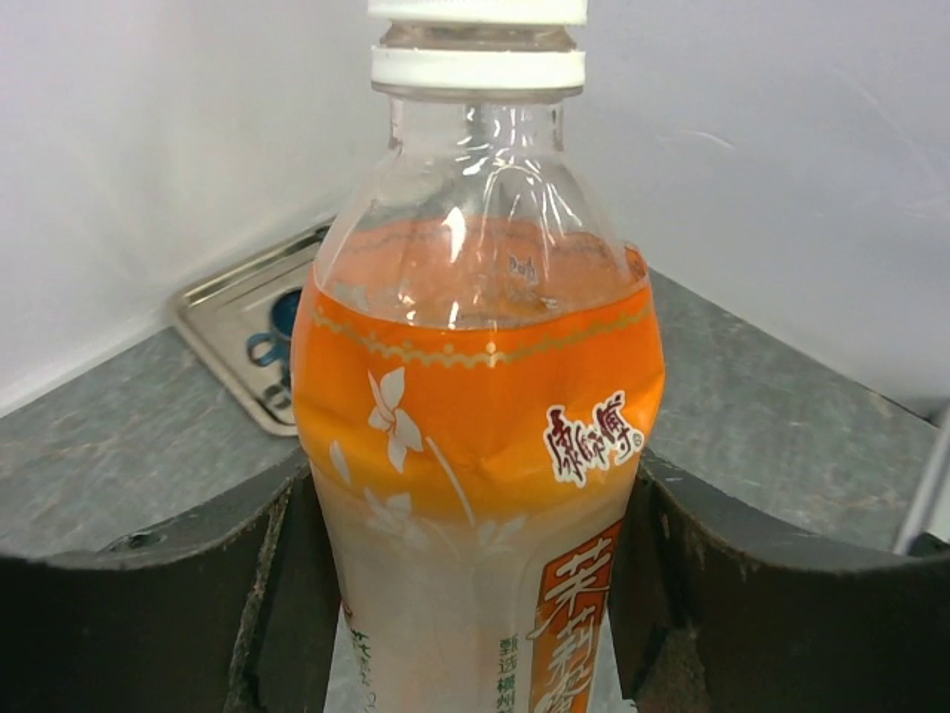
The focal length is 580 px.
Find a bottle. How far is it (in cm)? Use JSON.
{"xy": [477, 360], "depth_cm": 7.9}
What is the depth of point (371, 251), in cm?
8.7
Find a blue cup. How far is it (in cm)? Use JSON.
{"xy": [272, 337], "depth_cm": 56.9}
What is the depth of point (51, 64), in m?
0.47
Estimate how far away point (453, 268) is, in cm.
8.3
